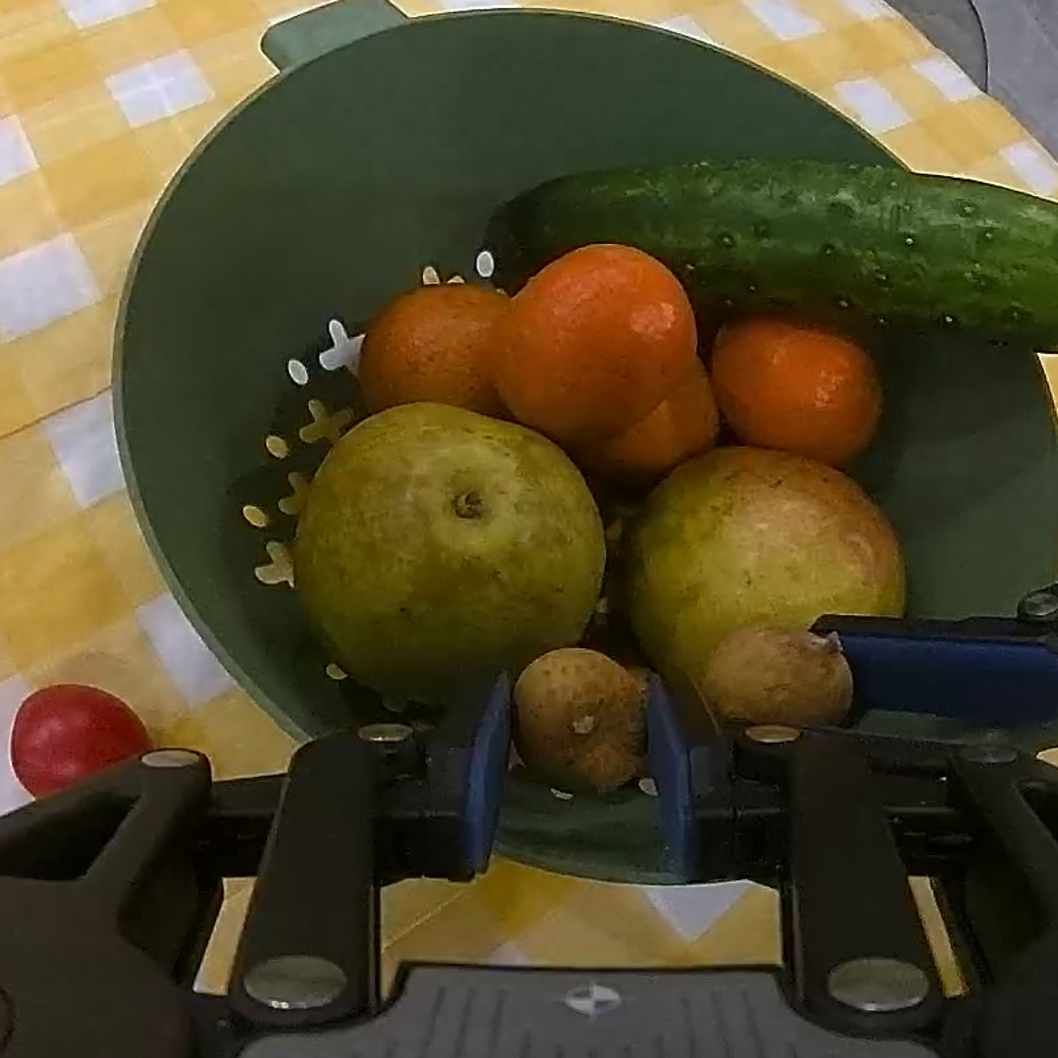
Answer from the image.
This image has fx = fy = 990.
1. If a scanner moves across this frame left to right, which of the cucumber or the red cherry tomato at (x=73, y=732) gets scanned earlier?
The red cherry tomato.
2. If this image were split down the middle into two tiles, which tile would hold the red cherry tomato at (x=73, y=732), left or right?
Left.
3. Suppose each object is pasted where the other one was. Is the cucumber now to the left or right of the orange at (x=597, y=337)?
Left.
